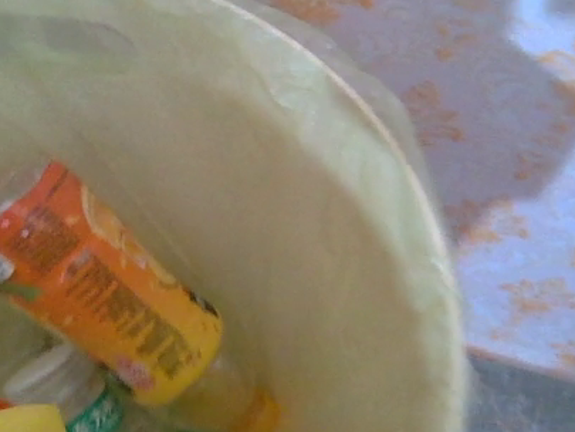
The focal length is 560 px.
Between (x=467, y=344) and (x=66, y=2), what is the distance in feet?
1.309

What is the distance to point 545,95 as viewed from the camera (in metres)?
0.264

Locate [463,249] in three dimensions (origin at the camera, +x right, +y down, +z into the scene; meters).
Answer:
(0.120, 0.023, 0.373)

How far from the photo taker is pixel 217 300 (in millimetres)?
322

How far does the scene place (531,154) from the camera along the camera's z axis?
29.4 cm

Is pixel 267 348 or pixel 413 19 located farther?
pixel 267 348

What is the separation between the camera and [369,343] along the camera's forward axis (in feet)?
0.683

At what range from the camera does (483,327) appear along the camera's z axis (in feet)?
1.460

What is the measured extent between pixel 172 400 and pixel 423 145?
191 millimetres

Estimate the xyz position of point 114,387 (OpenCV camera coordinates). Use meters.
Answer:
(-0.089, 0.089, 0.297)

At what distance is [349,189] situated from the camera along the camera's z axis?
0.199 m

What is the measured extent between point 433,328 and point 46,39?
18.8 centimetres

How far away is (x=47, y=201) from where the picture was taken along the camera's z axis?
241 millimetres

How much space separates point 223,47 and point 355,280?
102mm

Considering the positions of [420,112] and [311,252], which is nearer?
[311,252]

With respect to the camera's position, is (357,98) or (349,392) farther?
(349,392)

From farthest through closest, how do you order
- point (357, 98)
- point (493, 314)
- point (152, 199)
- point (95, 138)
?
point (493, 314) > point (152, 199) > point (95, 138) > point (357, 98)

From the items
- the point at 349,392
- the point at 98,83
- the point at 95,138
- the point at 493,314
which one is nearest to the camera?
the point at 349,392

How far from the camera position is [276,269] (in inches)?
10.69

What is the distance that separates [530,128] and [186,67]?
17.5cm

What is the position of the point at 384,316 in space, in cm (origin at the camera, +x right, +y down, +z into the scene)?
(3.4, 3.5, 19.5)

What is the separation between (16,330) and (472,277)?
1.002 ft

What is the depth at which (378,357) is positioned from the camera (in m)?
0.199
